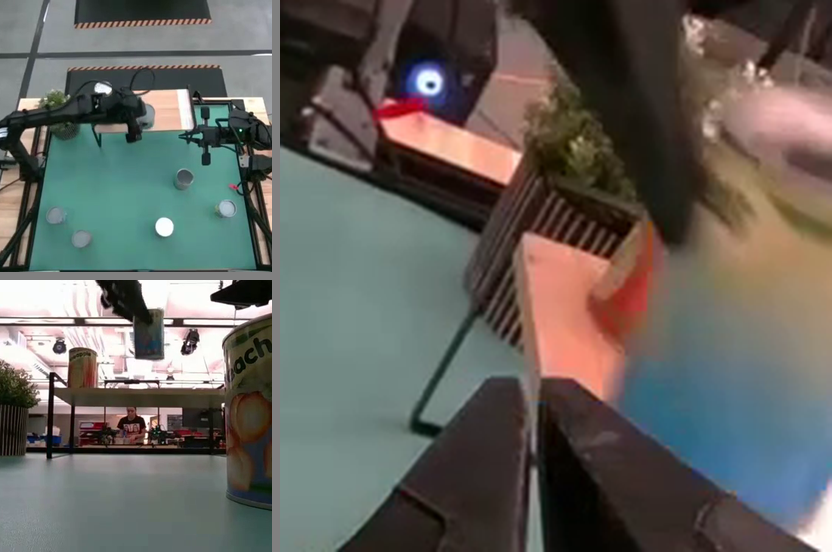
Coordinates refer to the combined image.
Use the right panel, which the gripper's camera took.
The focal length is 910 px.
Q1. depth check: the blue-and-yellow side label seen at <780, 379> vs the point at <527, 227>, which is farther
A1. The point at <527, 227>

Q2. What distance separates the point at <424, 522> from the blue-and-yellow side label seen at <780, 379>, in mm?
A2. ~169 millimetres

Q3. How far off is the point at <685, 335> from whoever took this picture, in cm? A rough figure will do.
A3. ~23 centimetres

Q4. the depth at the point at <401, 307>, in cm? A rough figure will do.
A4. ~61 centimetres

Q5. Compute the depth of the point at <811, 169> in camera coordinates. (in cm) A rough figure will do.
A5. ~21 centimetres

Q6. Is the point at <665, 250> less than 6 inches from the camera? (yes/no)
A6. No

